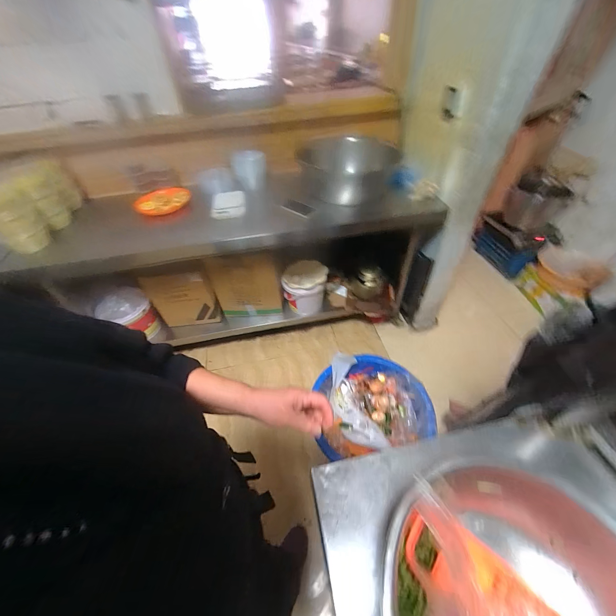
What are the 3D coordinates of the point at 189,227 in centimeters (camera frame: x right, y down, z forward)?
(-58.3, -39.8, 130.6)

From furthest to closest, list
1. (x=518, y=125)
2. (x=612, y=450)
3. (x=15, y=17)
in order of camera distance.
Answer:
(x=518, y=125) → (x=15, y=17) → (x=612, y=450)

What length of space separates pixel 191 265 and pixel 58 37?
3.312ft

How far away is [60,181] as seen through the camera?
3.638 feet

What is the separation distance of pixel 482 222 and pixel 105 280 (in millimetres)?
2609

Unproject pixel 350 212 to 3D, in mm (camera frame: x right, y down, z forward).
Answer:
(205, -454, 1261)

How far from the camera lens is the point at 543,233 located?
182.1 centimetres

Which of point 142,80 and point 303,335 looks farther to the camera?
point 303,335

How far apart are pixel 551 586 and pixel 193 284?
4.759 feet

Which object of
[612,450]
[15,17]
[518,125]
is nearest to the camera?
[612,450]

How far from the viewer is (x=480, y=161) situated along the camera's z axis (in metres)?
1.05

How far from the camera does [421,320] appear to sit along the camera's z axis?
1.73 meters

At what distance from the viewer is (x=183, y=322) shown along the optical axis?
4.981 feet

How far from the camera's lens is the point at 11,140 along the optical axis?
112.7cm

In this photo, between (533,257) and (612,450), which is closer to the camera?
(612,450)

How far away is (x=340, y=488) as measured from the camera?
480 mm

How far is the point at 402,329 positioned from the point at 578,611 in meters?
1.44

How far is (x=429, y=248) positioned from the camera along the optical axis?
1411 mm

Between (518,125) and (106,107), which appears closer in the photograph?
(106,107)

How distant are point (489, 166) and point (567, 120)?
1.22 metres

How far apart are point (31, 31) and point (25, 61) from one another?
0.11m

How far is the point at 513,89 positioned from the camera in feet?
2.95

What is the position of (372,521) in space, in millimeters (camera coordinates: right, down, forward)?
(107, 357, 443)
